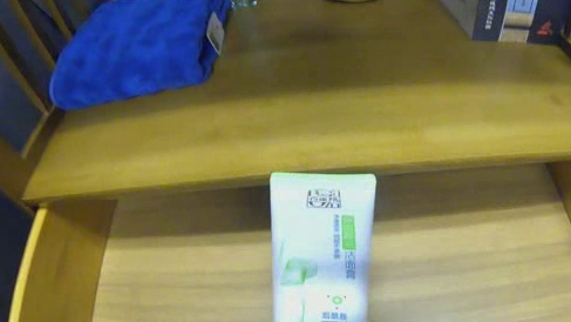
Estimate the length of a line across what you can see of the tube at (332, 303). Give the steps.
True span ≈ 3.4 cm
Edges: (273, 303), (367, 303)
Apparent span = 367 − 273 = 94 px
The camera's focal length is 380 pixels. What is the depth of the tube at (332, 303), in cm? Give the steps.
Depth = focal length × true span ÷ apparent span = 380 × 3.4 ÷ 94 = 13.7 cm
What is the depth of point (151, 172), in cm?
28.4
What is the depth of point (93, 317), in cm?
33.9
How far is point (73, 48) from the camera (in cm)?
31.0
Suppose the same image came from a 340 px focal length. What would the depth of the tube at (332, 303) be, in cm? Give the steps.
Depth = focal length × true span ÷ apparent span = 340 × 3.4 ÷ 94 = 12.3 cm
